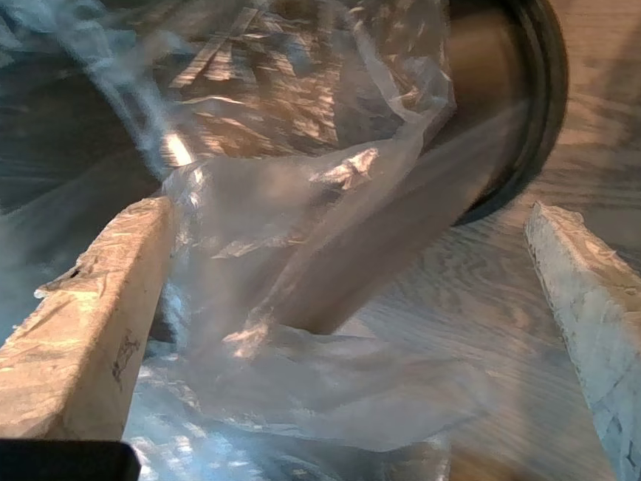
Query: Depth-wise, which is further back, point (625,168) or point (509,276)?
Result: point (509,276)
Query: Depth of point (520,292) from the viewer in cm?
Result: 42.7 centimeters
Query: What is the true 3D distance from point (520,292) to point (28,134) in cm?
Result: 39.1 centimeters
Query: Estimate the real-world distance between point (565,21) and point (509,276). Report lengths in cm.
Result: 20.8 centimeters
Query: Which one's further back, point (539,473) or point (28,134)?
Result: point (539,473)
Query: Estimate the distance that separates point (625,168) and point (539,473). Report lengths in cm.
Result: 32.1 centimeters
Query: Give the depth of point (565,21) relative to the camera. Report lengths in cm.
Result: 33.3 centimeters
